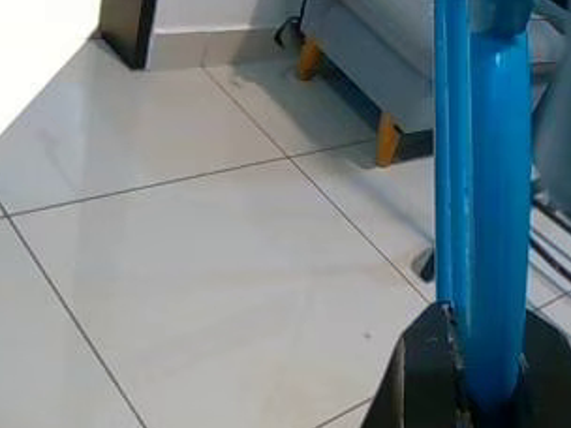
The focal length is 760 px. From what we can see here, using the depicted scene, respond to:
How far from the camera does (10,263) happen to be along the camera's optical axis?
44.62 inches

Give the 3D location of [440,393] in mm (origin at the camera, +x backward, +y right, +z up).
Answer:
(-75, 16, -18)

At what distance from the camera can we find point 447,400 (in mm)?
74

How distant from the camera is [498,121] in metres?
0.067

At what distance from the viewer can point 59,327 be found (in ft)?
3.514

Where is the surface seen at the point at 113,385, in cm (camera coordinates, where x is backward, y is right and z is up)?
(-102.3, -21.7, -22.1)

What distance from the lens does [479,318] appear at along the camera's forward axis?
73mm

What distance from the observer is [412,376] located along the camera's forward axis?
0.078 m

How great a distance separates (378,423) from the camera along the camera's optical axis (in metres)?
0.076

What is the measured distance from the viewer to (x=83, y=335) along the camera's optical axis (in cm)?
107.0

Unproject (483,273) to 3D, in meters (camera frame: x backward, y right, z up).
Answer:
(-0.071, 0.019, -0.006)

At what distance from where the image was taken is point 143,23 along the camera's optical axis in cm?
151.9
